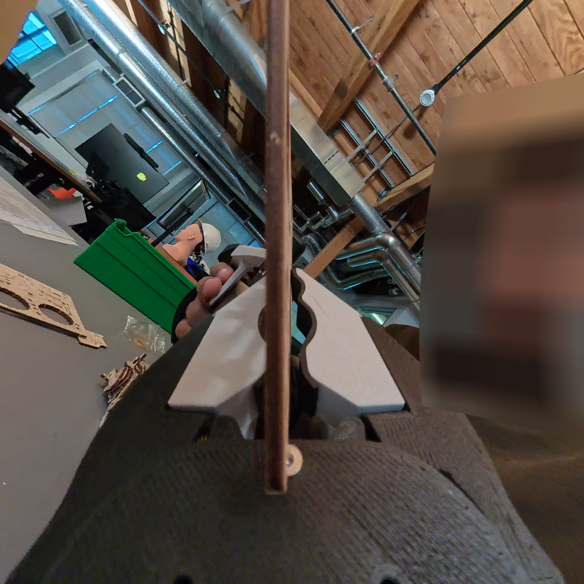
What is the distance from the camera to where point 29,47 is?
4840 mm

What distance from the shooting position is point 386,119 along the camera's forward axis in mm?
2716

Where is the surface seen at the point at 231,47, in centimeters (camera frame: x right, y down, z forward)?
(-57.3, -235.1, 236.8)

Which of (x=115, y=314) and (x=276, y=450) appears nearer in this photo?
(x=276, y=450)

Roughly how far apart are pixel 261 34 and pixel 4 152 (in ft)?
12.999

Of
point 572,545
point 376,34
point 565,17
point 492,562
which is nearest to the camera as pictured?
point 492,562

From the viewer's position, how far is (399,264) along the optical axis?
274.5cm

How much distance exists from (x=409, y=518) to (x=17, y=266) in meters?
0.415

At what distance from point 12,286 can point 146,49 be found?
572.2 cm

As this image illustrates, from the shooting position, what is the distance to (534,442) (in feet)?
0.711

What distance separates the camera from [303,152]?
2.731 m

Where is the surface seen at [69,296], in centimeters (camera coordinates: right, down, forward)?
(-27.8, 0.6, 30.9)

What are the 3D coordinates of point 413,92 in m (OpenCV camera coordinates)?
(1.148, -1.878, 2.317)

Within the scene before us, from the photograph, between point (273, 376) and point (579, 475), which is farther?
point (579, 475)

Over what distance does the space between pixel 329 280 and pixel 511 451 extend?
444.2 centimetres

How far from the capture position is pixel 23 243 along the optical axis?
34.1 centimetres

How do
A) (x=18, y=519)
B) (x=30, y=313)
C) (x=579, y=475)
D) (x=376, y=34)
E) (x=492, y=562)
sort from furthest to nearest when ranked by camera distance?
(x=376, y=34) > (x=30, y=313) > (x=579, y=475) > (x=18, y=519) > (x=492, y=562)

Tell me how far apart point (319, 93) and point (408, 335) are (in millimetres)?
3673

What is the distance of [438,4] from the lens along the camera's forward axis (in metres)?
1.798

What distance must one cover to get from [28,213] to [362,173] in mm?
3591

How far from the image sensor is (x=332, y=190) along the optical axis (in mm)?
2858

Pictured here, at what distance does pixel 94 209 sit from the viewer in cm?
274.8

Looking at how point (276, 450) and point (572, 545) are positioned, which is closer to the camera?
point (276, 450)
